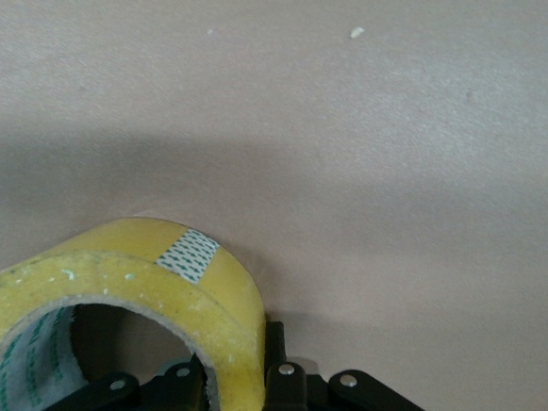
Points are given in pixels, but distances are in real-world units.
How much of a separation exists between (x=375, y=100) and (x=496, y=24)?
1.92 inches

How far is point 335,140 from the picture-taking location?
0.457ft

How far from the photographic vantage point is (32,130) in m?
0.14

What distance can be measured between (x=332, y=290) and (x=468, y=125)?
84 mm

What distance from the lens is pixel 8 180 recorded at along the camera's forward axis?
143mm

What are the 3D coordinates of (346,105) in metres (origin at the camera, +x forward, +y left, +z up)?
(0.137, -0.027, 0.038)

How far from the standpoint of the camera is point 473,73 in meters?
0.14

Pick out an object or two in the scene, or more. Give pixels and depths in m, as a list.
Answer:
- tape [144,278]: 0.108 m

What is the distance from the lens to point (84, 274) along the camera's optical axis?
0.11 m

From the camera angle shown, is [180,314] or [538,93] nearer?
[180,314]

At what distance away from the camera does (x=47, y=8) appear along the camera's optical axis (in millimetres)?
130

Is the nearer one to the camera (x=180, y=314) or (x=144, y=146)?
(x=180, y=314)

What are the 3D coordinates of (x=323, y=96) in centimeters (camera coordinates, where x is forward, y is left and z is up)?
(13.6, -1.9, 4.0)

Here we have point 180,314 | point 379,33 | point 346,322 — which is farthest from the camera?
point 346,322

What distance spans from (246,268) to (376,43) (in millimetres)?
99

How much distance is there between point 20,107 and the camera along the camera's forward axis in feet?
0.45

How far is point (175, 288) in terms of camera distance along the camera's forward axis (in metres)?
0.11

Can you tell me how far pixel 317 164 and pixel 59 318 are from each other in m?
0.12
